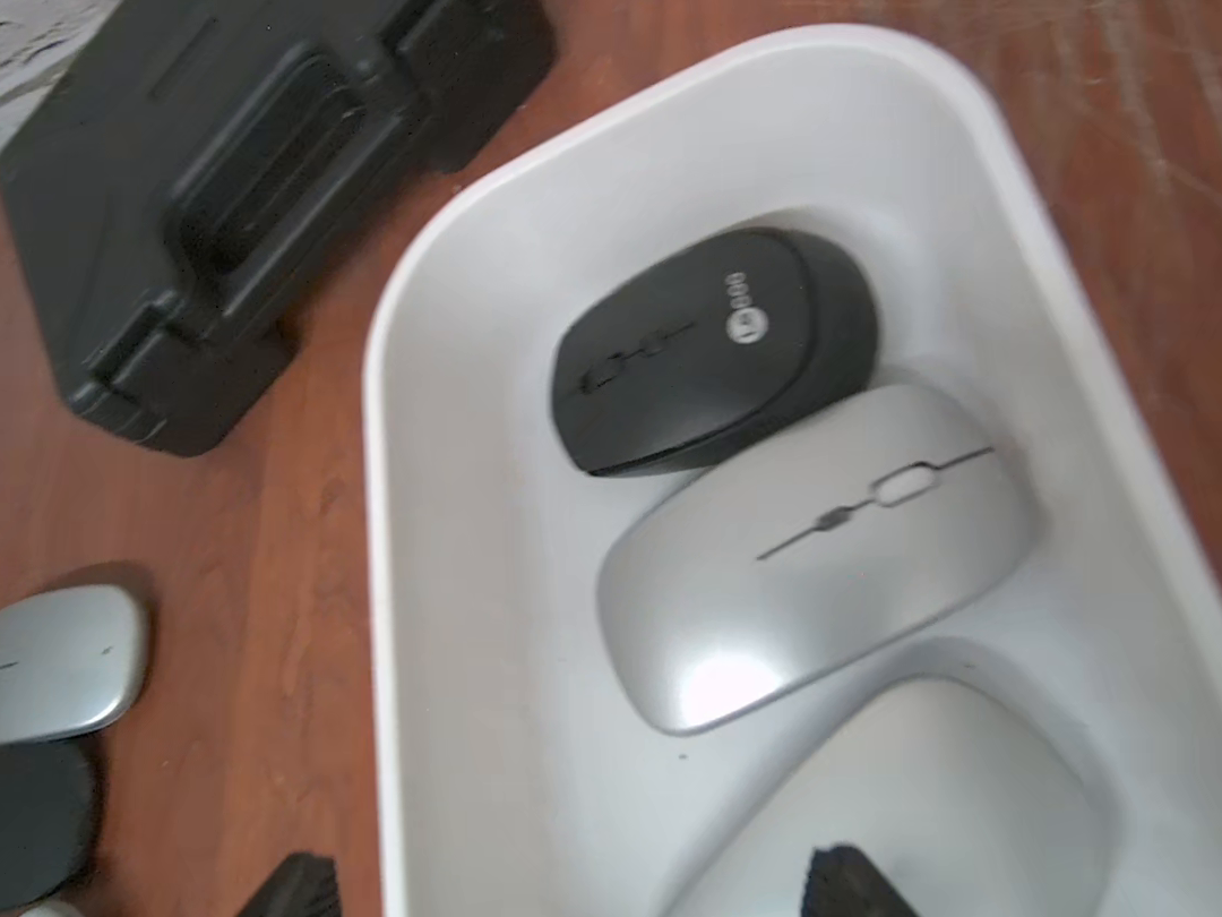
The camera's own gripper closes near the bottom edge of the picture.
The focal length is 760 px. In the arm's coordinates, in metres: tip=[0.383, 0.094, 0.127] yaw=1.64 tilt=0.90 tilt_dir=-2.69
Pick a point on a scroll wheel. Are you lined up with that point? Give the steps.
Scroll wheel: at (910, 482)
Where the gripper would land, going straight down: (754, 837)
Error right in the image ~ 0.043 m
Error up in the image ~ 0.075 m
Image right, in the arm's axes = (cos(yaw), sin(yaw)) = (cos(1.64), sin(1.64)) = (-0.069, 0.998)
Image up, in the arm's axes = (-sin(yaw), cos(yaw)) = (-0.998, -0.069)
Move = error right * image right + error up * image up = 0.043 * (-0.069, 0.998) + 0.075 * (-0.998, -0.069) = (-0.078, 0.038) m
New position = tip + move = (0.383, 0.094) + (-0.078, 0.038) = (0.305, 0.132) m
Length of the move = sqrt((-0.078)**2 + 0.038**2) = 0.087 m
Lined up (within 0.02 m)? 0.087 >= 0.02, so no
